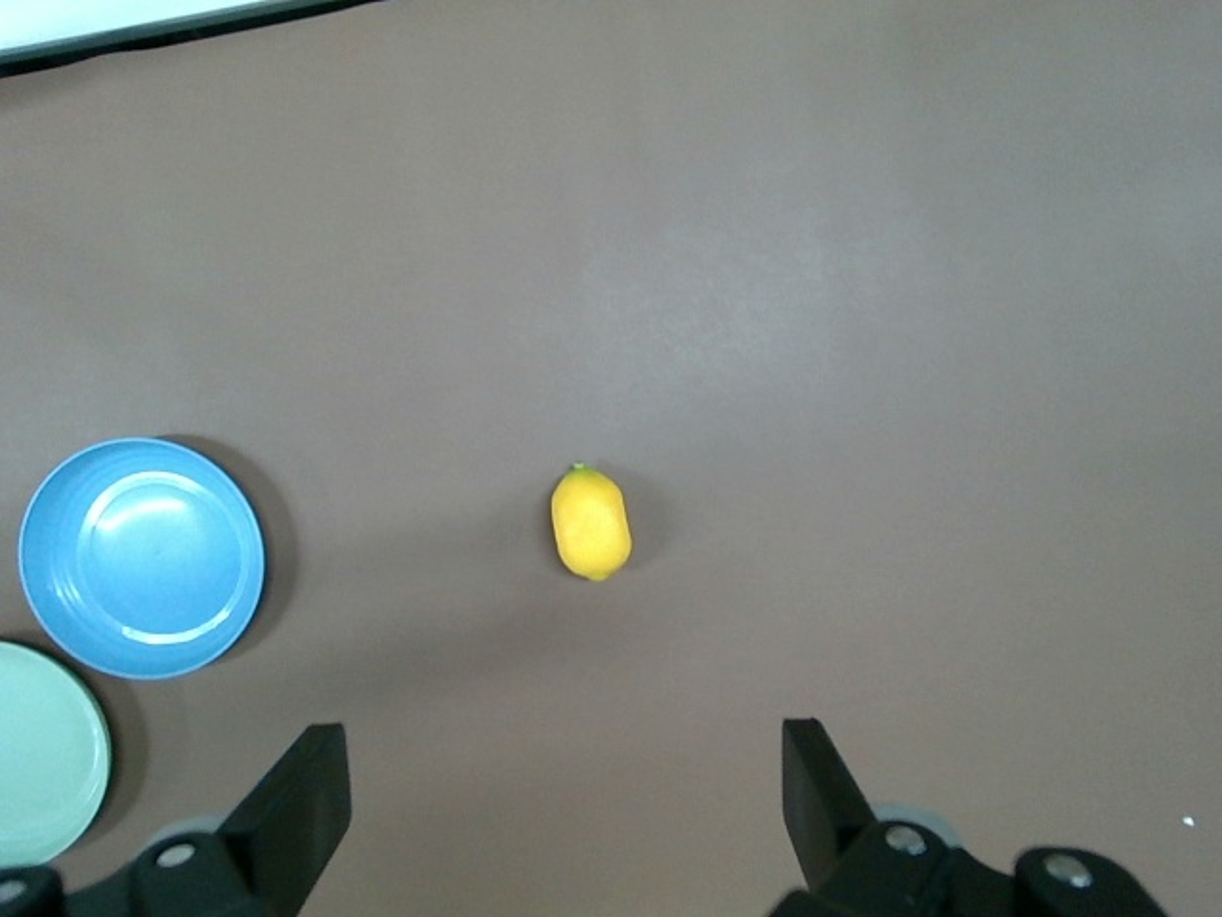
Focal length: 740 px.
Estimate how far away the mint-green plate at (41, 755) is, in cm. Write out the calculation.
Actual size: about 16.4 cm
Edges: (56, 661), (56, 856)
Apparent size = 856 - 661 = 195 px
Distance from the camera = focal length * actual size / apparent size = 740 * 16.4 / 195 = 62.2 cm
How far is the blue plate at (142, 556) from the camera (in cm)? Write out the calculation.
Actual size: about 19.8 cm
Edges: (20, 558), (264, 558)
Apparent size = 264 - 20 = 244 px
Distance from the camera = focal length * actual size / apparent size = 740 * 19.8 / 244 = 60.0 cm
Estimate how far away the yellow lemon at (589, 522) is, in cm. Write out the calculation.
Actual size: about 9.0 cm
Edges: (576, 465), (602, 578)
Apparent size = sqrt((602 - 576)^2 + (578 - 465)^2) = 116 px
Distance from the camera = focal length * actual size / apparent size = 740 * 9.0 / 116 = 57.4 cm
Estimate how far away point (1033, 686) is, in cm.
62.0
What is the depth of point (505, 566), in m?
0.62
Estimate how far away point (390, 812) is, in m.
0.63
